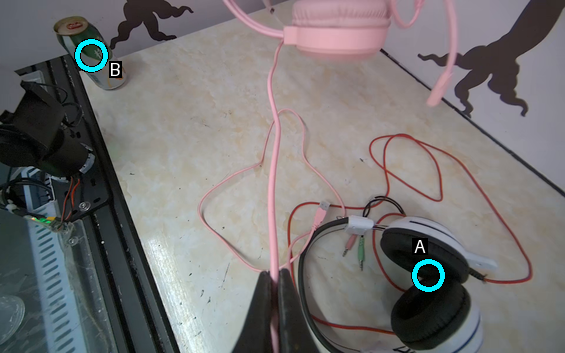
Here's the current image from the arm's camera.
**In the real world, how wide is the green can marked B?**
6.6 centimetres.

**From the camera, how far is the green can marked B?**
37.6 centimetres.

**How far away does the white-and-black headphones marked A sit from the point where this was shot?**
28.5 centimetres.

